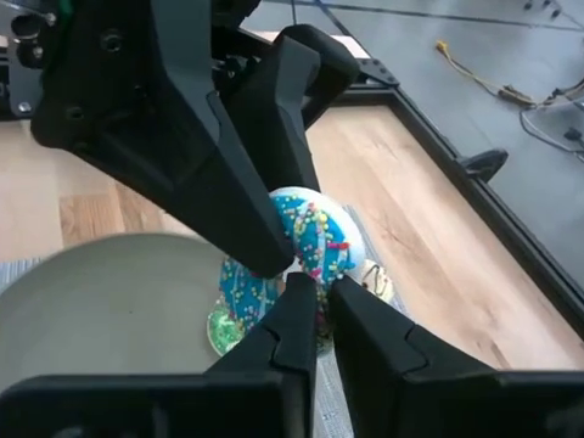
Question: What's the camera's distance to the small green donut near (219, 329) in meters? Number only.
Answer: 0.252

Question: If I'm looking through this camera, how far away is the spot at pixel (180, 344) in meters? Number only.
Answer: 0.253

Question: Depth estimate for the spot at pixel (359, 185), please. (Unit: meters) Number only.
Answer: 0.414

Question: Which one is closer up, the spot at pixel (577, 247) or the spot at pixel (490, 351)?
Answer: spot at pixel (490, 351)

